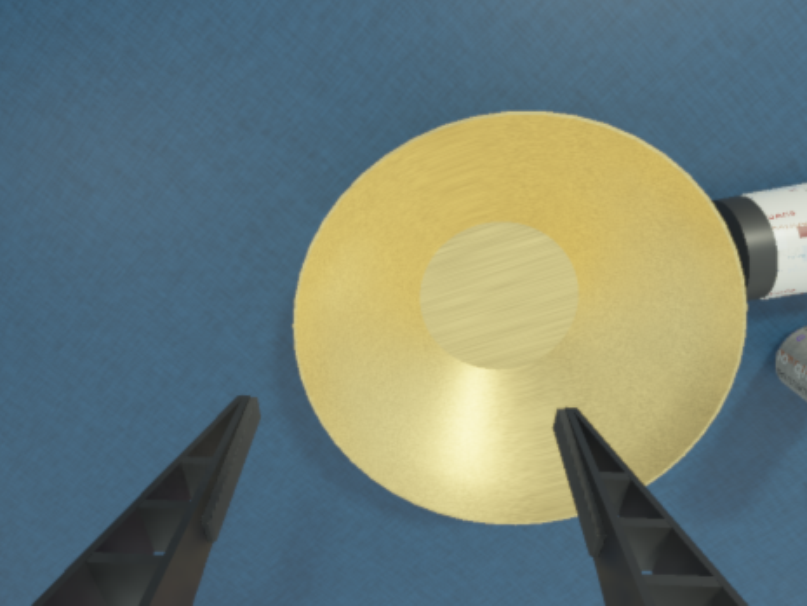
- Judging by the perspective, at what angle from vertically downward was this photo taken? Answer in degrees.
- 21 deg
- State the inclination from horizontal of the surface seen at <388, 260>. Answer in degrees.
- 44 deg
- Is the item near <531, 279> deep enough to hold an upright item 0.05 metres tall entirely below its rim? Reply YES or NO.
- YES
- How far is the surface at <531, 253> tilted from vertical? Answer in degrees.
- 90 deg
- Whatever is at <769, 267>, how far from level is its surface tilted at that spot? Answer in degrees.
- 5 deg
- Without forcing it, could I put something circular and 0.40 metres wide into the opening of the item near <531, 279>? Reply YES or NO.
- NO
